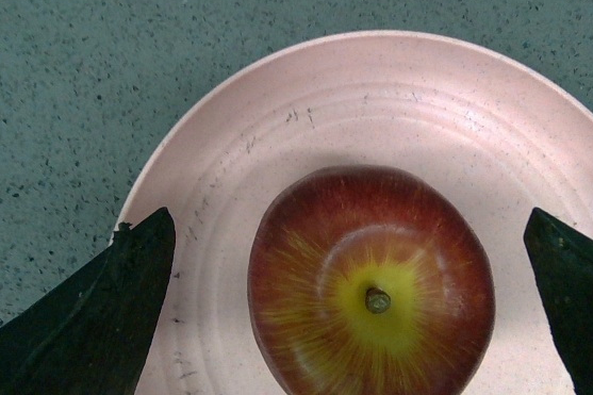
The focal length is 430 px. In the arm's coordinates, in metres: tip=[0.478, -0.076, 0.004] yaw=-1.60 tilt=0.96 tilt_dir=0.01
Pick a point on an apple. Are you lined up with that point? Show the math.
Apple: pixel (371, 283)
Spot straight below the gripper: (345, 235)
Gap right in the picture ≈ 0.006 m
Gap up in the picture ≈ -0.013 m
Picture right, in the arm's axes = (cos(yaw), sin(yaw)) = (cos(-1.60), sin(-1.60)) = (-0.029, -1.000)
Picture up, in the arm's axes = (-sin(yaw), cos(yaw)) = (1.000, -0.029)
Move = gap right * picture right + gap up * picture up = 0.006 * (-0.029, -1.000) + (-0.013) * (1.000, -0.029) = (-0.013, -0.006) m
New position = tip + move = (0.478, -0.076) + (-0.013, -0.006) = (0.465, -0.082) m
Distance to move = sqrt((-0.013)^2 + (-0.006)^2) = 0.014 m
Lined up (within 0.02 m)? 0.014 < 0.02, so yes
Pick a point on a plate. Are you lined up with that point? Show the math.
Plate: pixel (392, 108)
Spot straight below the gripper: (345, 235)
Gap right in the picture ≈ 0.027 m
Gap up in the picture ≈ 0.072 m
Picture right, in the arm's axes = (cos(yaw), sin(yaw)) = (cos(-1.60), sin(-1.60)) = (-0.029, -1.000)
Picture up, in the arm's axes = (-sin(yaw), cos(yaw)) = (1.000, -0.029)
Move = gap right * picture right + gap up * picture up = 0.027 * (-0.029, -1.000) + 0.072 * (1.000, -0.029) = (0.071, -0.029) m
New position = tip + move = (0.478, -0.076) + (0.071, -0.029) = (0.549, -0.105) m
Distance to move = sqrt(0.071^2 + (-0.029)^2) = 0.077 m
Lined up (within 0.02 m)? 0.077 >= 0.02, so no
